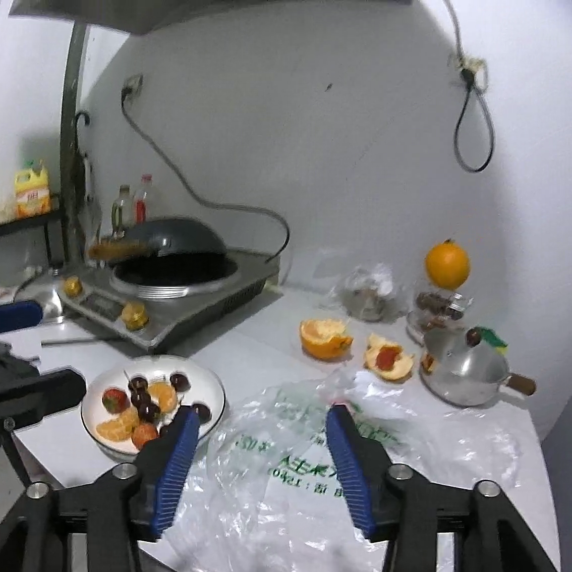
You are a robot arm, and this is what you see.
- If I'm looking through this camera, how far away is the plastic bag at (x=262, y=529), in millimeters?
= 252
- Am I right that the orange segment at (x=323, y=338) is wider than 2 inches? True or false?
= True.
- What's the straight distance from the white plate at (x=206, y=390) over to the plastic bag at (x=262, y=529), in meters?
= 0.20
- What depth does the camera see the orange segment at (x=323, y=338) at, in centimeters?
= 50
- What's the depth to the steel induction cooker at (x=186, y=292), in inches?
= 21
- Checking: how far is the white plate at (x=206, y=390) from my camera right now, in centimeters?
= 40
